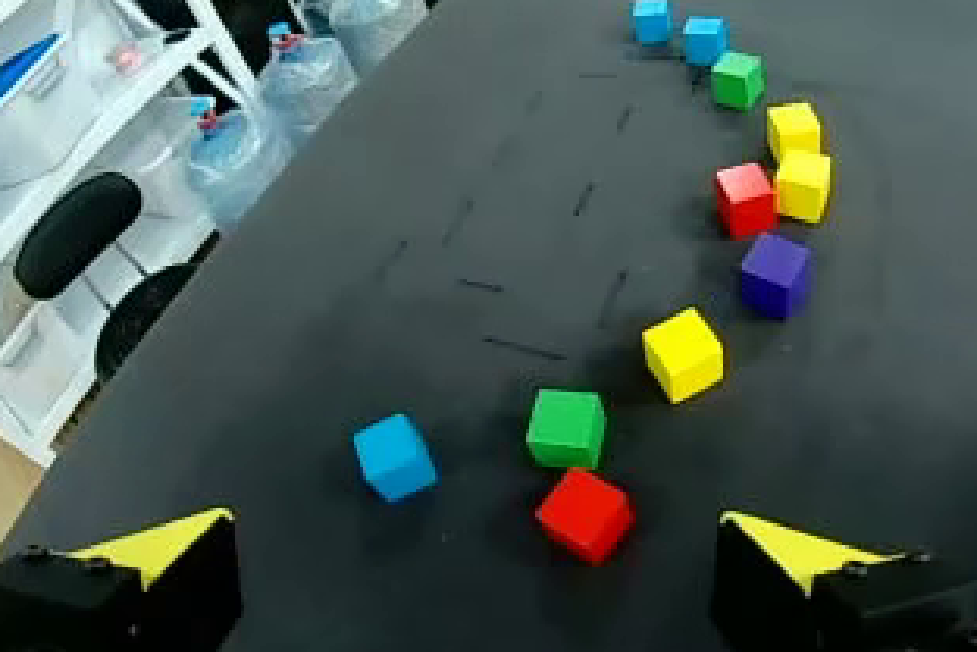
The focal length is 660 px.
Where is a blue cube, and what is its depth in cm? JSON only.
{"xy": [396, 462], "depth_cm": 31.9}
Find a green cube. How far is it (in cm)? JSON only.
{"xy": [571, 421], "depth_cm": 30.6}
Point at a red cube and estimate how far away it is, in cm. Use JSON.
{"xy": [584, 515], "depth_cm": 27.1}
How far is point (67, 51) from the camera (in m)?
1.278
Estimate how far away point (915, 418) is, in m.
0.269
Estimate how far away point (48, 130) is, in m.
1.266
